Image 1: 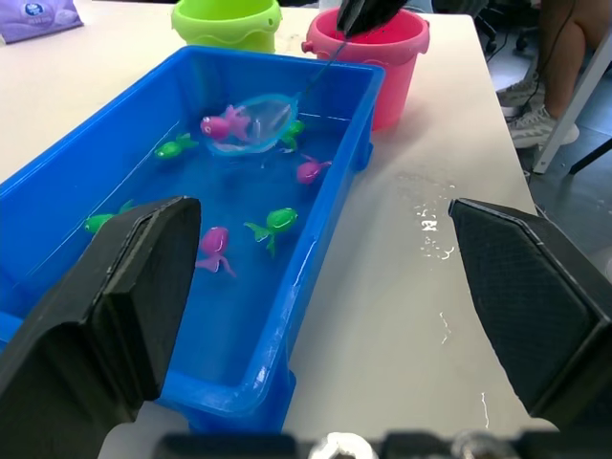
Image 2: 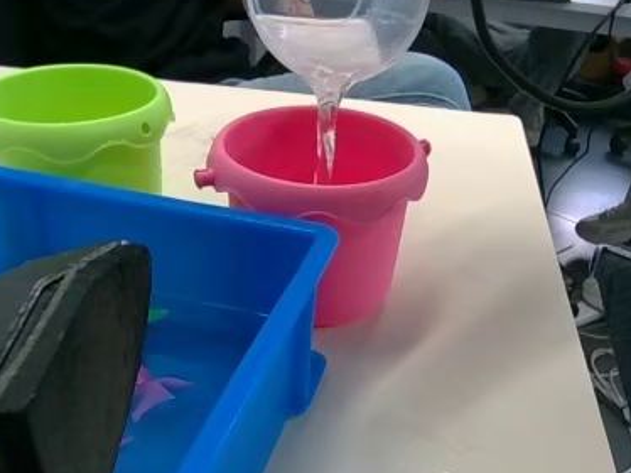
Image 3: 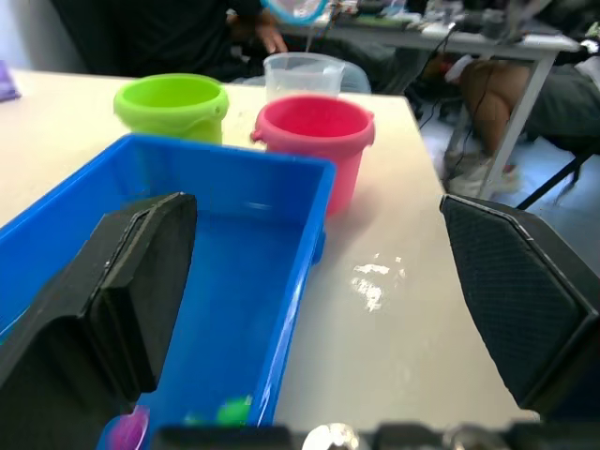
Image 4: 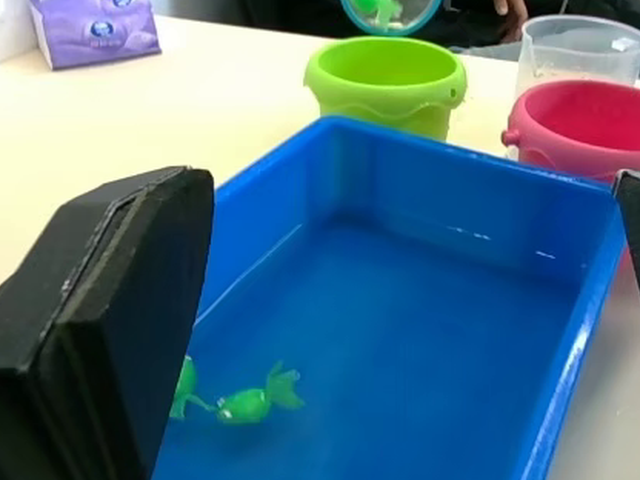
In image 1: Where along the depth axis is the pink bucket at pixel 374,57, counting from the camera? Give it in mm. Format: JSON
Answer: {"answer_mm": 311}
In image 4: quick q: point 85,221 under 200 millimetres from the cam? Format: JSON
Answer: {"answer": true}
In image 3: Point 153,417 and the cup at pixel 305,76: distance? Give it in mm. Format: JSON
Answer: {"answer_mm": 423}
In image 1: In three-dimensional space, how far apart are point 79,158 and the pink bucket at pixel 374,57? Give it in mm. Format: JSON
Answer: {"answer_mm": 240}
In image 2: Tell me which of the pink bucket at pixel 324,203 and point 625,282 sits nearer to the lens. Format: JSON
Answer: {"answer": "point 625,282"}
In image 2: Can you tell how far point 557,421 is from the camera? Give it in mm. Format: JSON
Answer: {"answer_mm": 305}
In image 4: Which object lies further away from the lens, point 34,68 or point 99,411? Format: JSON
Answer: {"answer": "point 34,68"}
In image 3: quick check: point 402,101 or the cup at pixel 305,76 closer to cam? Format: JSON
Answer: {"answer": "cup at pixel 305,76"}
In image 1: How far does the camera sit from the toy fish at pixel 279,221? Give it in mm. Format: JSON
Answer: {"answer_mm": 260}
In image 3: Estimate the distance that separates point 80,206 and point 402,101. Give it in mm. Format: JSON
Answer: {"answer_mm": 519}
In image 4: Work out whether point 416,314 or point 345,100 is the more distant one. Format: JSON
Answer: {"answer": "point 345,100"}
